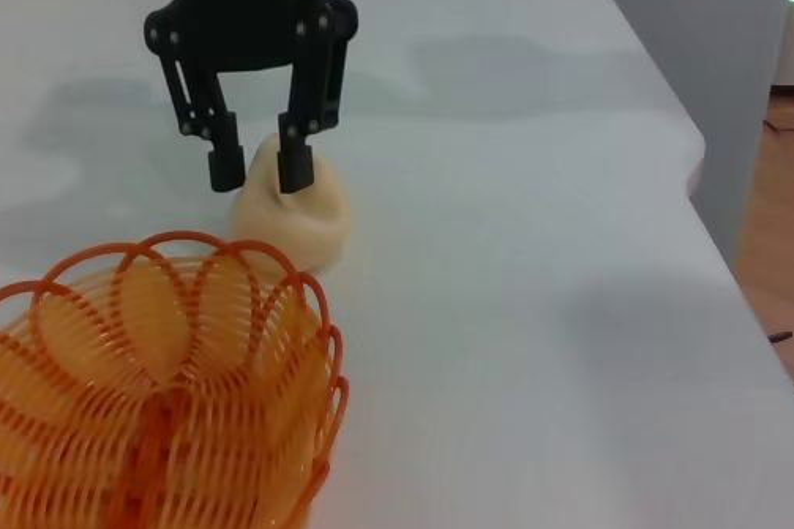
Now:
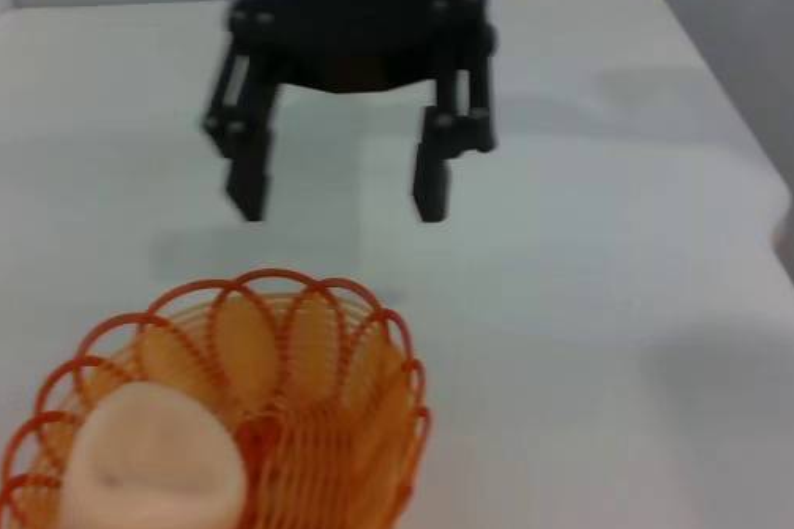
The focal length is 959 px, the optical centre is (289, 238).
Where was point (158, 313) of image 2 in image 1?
[57, 280]
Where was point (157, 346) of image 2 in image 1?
[56, 316]
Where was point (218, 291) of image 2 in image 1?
[123, 255]
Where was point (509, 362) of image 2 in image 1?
[428, 323]
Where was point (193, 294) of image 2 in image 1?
[95, 259]
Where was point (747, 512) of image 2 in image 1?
[667, 471]
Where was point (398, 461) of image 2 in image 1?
[313, 434]
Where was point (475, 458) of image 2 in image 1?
[394, 424]
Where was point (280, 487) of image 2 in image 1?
[190, 463]
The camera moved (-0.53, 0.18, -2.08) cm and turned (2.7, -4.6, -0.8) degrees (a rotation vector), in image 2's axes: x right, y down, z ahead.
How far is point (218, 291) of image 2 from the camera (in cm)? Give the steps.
Match in image 1: (123, 255)
Lens distortion: small
With the camera's turn undone = (123, 255) rotated by (-2.7, 4.6, 0.8) degrees = (201, 298)
Parallax in x = 201 − 218 = -17 px
Pixels from centre = 201 − 289 = -88 px
Depth = (focal length × move right − pixels from centre × move ahead) ÷ parallax = (959 × (-0.53) − (-88) × (-2.08)) ÷ (-17) = (-508.27 − 183.04) ÷ (-17) = -691.31 ÷ (-17) = 40.7 cm
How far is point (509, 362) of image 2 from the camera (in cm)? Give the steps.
Match in image 1: (428, 323)
Lens distortion: small
With the camera's turn undone = (428, 323) rotated by (-2.7, 4.6, 0.8) degrees = (507, 373)
Parallax in y = 373 − 362 = 11 px
Pixels from centre = 373 − 238 = 135 px
Depth = (focal length × move down − pixels from centre × move ahead) ÷ parallax = (959 × 0.18 − 135 × (-2.08)) ÷ 11 = (172.62 − (-280.8)) ÷ 11 = 453.42 ÷ 11 = 41.2 cm
